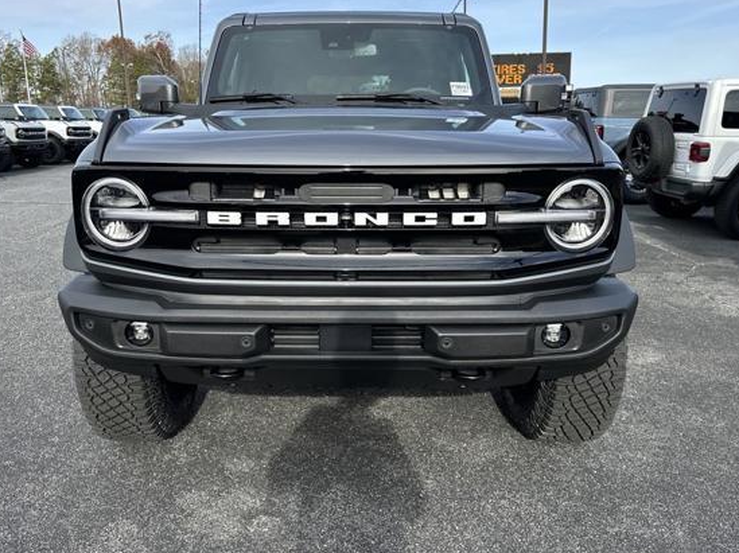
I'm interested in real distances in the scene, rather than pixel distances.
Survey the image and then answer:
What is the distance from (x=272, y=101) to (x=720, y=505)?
260 centimetres

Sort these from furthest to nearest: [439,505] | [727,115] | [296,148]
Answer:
[727,115], [439,505], [296,148]

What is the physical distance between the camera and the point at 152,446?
110 inches

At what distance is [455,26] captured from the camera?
3.68 m

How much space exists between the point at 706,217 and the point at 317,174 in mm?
9817

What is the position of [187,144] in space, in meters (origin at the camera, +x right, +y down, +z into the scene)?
(-0.60, -0.44, 2.07)

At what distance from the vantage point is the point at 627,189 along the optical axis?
10746mm

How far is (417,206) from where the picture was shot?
2.03m

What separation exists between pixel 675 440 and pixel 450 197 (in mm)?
1768

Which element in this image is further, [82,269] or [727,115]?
[727,115]

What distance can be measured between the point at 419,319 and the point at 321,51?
2103 mm

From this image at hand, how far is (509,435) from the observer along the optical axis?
2955 mm

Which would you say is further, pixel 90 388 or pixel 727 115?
pixel 727 115

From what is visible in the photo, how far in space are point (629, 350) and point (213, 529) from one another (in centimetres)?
292

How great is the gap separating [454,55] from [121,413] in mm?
2546

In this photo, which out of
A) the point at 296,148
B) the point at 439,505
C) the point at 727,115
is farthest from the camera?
the point at 727,115

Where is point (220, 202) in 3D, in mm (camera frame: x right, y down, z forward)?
(-482, -239, 2017)

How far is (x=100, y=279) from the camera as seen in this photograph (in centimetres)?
211

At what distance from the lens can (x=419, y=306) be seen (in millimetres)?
2036

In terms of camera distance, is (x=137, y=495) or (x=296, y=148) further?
(x=137, y=495)

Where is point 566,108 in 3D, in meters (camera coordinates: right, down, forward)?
(0.94, -0.81, 3.04)

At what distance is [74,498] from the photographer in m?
2.42

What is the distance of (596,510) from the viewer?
242 cm
